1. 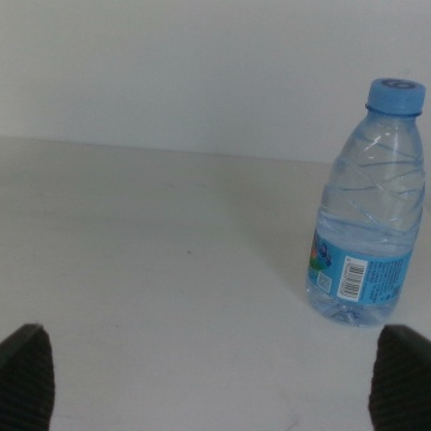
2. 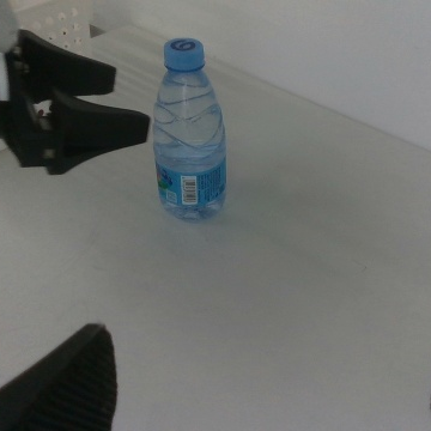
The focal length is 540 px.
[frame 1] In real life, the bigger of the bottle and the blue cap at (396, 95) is the bottle.
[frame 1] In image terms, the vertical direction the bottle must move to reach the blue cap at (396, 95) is up.
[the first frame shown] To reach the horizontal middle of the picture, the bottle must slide left.
